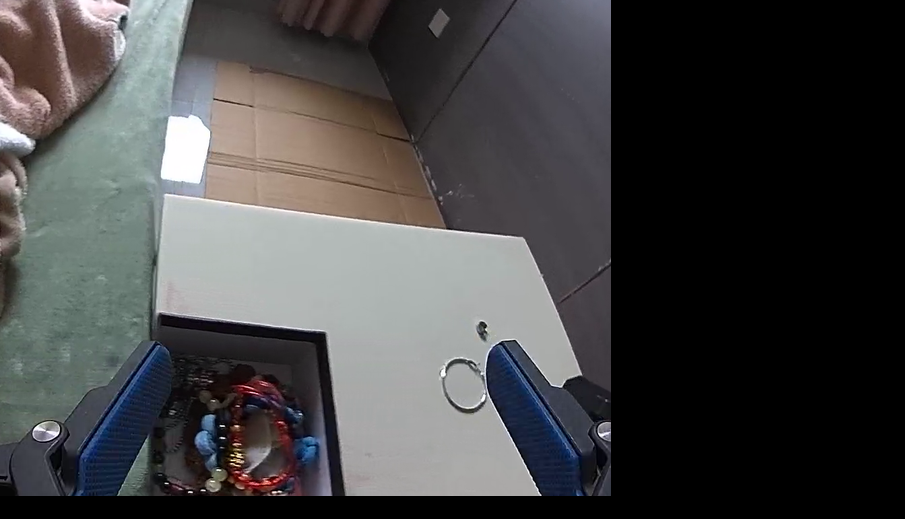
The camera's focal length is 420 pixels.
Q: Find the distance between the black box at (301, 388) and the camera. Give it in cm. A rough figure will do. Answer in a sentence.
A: The camera sees the black box at (301, 388) at a depth of 26 centimetres.
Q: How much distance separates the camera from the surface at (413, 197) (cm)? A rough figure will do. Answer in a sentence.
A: The camera depth at the surface at (413, 197) is 120 centimetres.
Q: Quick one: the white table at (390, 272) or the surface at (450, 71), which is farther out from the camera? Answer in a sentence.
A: When the surface at (450, 71) and the white table at (390, 272) are compared by camera distance, the farther is the surface at (450, 71).
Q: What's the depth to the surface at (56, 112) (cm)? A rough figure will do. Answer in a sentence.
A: The camera depth at the surface at (56, 112) is 32 centimetres.
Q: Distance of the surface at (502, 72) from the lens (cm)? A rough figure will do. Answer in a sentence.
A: The surface at (502, 72) appears at a camera distance of 97 centimetres.
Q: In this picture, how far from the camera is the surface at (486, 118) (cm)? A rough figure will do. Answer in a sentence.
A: From where the picture was taken, the surface at (486, 118) is about 103 centimetres away.
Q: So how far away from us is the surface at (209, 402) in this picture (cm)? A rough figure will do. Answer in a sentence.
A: The range from the camera to the surface at (209, 402) is 23 centimetres.
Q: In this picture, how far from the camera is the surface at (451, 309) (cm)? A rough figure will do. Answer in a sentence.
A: The camera is separated from the surface at (451, 309) by 38 centimetres.
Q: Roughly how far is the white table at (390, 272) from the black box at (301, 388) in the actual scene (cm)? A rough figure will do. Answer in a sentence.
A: The distance of the white table at (390, 272) from the black box at (301, 388) is about 16 centimetres.
